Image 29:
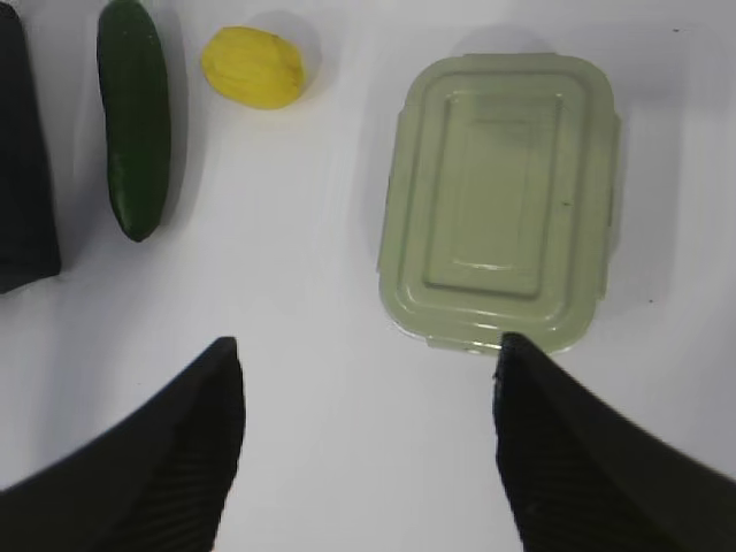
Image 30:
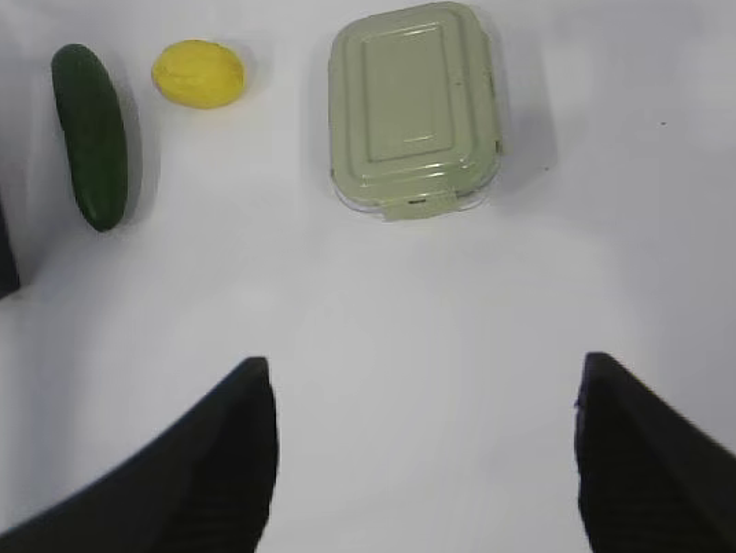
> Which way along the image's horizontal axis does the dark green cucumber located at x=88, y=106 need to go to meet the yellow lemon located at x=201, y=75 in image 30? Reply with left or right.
Right
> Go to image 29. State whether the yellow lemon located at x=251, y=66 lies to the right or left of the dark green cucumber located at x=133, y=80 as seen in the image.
Right
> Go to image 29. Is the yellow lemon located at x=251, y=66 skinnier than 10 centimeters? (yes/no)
Yes
